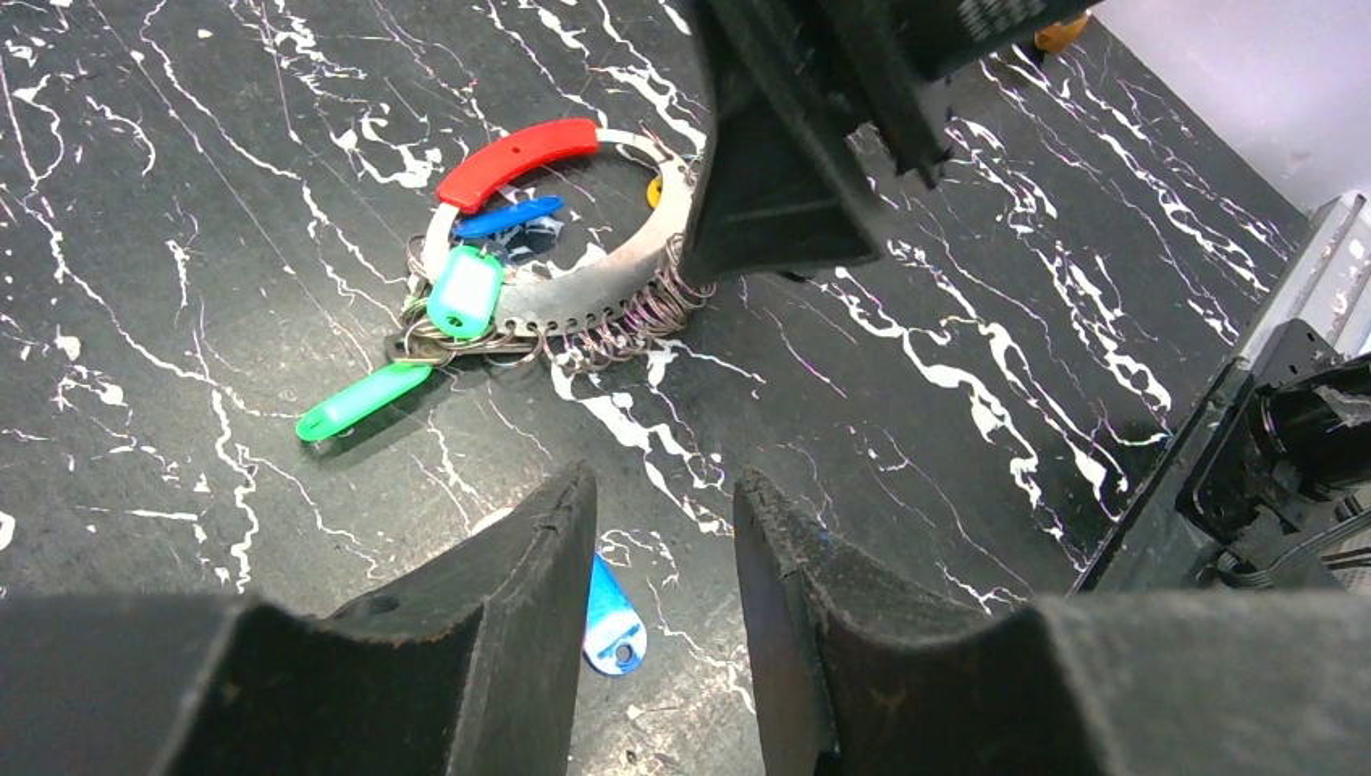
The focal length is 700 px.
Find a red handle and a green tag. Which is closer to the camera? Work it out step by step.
Red handle: at (555, 141), depth: about 30.3 cm
Green tag: at (464, 298), depth: about 25.2 cm
Depths: 25.2 < 30.3
Closer: green tag
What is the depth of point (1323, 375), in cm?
36.3
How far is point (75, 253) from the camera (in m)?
0.235
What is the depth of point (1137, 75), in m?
0.517
